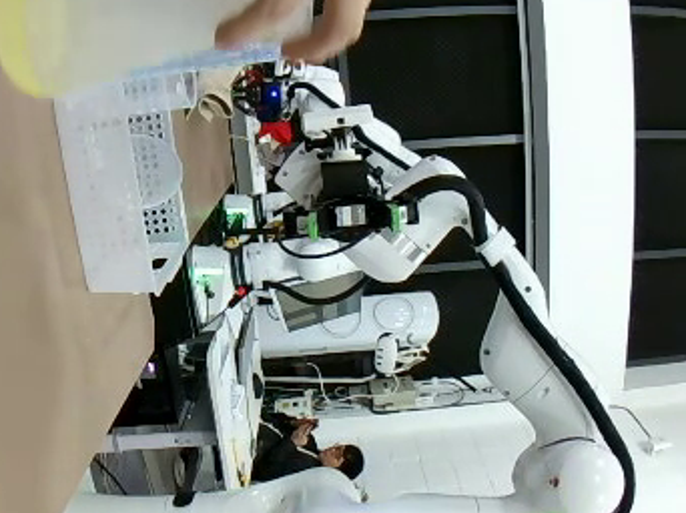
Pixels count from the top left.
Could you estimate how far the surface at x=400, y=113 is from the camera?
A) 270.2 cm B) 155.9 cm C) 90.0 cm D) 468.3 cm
D

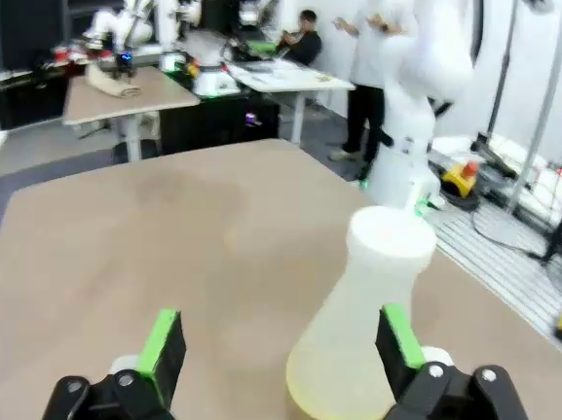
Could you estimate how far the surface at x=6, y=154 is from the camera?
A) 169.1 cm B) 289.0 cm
B

